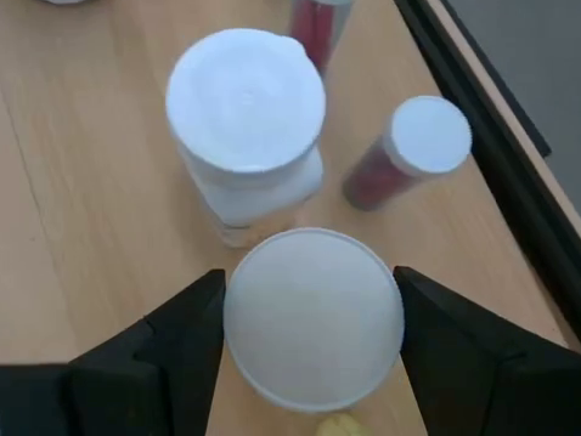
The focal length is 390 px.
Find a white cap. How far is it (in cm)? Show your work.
Position in the image: (244, 97)
Edge pixels: (167, 101), (325, 101)
Apparent size = 325 - 167 = 158 px
Real size: about 3.9 cm
Depth = focal length * real size / apparent size = 390 * 3.9 / 158 = 9.6 cm
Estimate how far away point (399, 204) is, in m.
0.186
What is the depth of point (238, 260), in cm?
17.2
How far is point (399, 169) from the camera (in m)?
0.133
